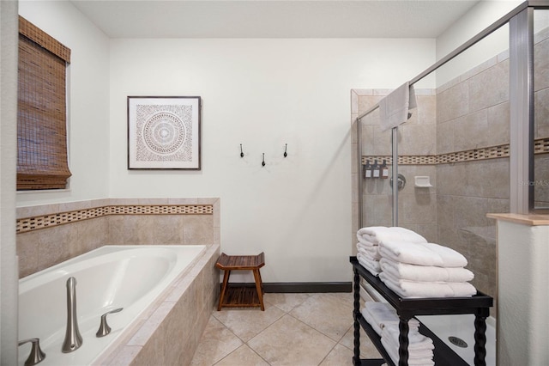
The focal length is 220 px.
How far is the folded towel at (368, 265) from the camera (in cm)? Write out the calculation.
Endpoints: (357, 253), (380, 272)
True size ≈ 15.7 cm
Apparent size = sqrt((380 - 357)^2 + (272 - 253)^2) = 30 px
Depth = focal length * true size / apparent size = 220 * 15.7 / 30 = 115.1 cm
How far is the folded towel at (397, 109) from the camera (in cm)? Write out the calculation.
Endpoints: (408, 82), (382, 130)
True size ≈ 38.2 cm
Apparent size = sqrt((408 - 382)^2 + (130 - 82)^2) = 55 px
Depth = focal length * true size / apparent size = 220 * 38.2 / 55 = 152.8 cm
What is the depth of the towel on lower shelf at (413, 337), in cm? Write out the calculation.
Endpoints: (381, 333), (434, 348)
True size ≈ 23.8 cm
Apparent size = sqrt((434 - 381)^2 + (348 - 333)^2) = 55 px
Depth = focal length * true size / apparent size = 220 * 23.8 / 55 = 95.2 cm
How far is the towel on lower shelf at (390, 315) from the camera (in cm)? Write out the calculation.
Endpoints: (366, 302), (416, 327)
True size ≈ 29.0 cm
Apparent size = sqrt((416 - 366)^2 + (327 - 302)^2) = 56 px
Depth = focal length * true size / apparent size = 220 * 29.0 / 56 = 113.9 cm
